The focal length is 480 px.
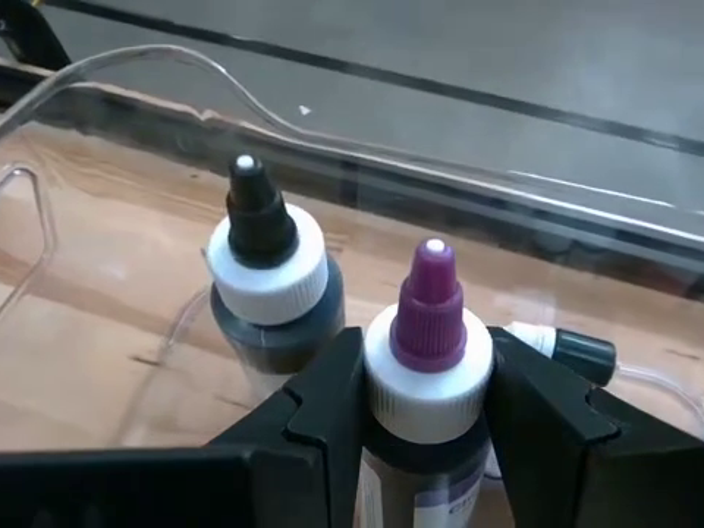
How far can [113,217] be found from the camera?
246 mm

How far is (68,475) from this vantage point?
3.6cm

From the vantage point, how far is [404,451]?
0.093m

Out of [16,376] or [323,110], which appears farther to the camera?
[323,110]

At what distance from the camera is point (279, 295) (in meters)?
0.113

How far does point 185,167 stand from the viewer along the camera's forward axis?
265 mm

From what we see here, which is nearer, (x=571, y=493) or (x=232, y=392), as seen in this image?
(x=571, y=493)

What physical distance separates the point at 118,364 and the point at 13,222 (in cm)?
10.4

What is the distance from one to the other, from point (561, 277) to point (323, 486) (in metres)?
0.192

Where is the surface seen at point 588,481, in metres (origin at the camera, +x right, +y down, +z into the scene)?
(0.029, 0.027, 0.057)

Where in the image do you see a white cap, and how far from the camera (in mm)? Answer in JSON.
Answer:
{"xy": [429, 404], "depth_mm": 85}

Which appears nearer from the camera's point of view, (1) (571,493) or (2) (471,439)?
(1) (571,493)

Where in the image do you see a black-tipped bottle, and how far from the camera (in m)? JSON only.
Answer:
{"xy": [267, 272], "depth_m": 0.113}

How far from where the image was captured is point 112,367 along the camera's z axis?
20.1 cm

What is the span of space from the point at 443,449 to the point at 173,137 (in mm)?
237

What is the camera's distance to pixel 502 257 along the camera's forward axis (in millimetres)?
228

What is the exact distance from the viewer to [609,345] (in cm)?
18.2

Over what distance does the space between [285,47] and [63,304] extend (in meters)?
1.561

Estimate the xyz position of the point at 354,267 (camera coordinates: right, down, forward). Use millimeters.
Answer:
(1, 2, 226)
